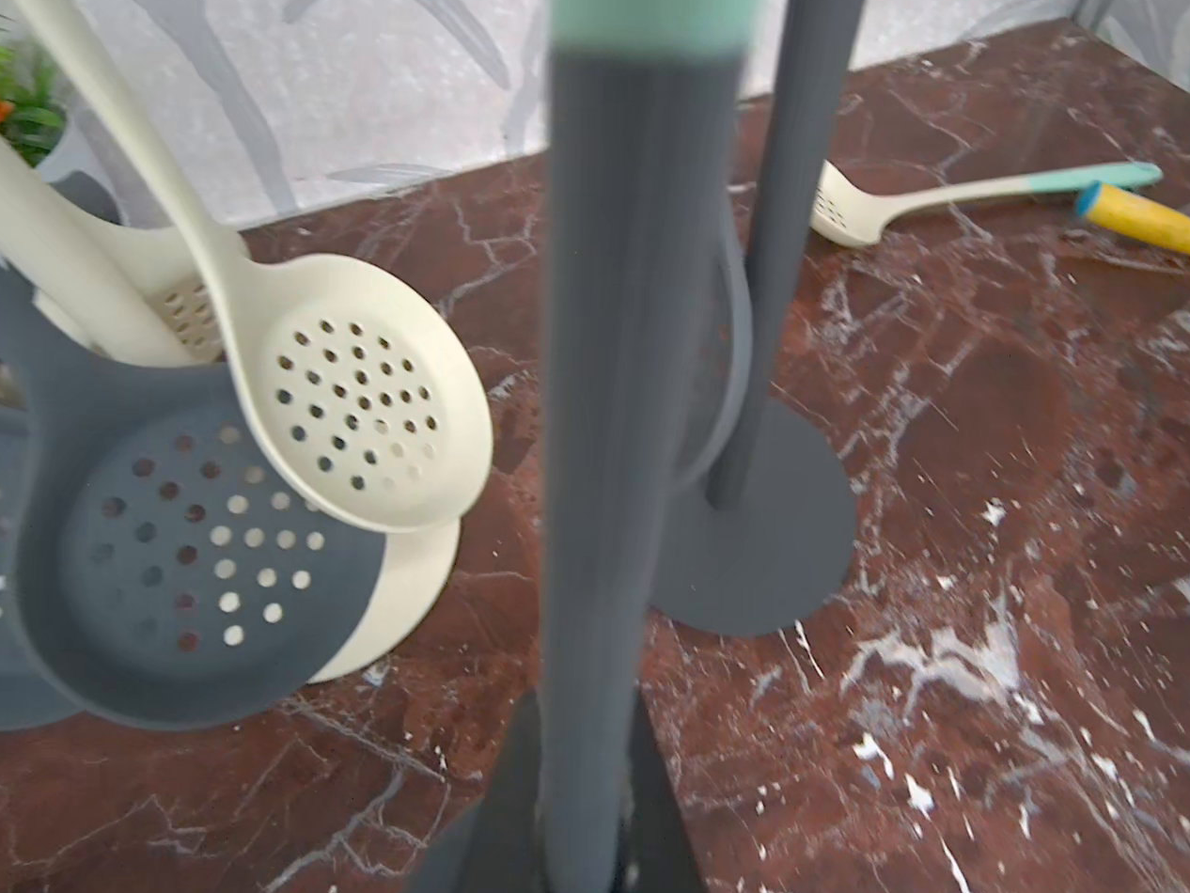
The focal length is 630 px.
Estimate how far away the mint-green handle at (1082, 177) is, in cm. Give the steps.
Physical size ≈ 10.5 cm
Edges: (1027, 180), (1162, 173)
Apparent size = √((1162 − 1027)² + (180 − 173)²) = 135 px
Distance = focal length × physical size ÷ apparent size = 630 × 10.5 ÷ 135 = 49.0 cm
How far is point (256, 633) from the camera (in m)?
0.209
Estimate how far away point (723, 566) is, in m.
0.328
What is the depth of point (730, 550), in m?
0.333
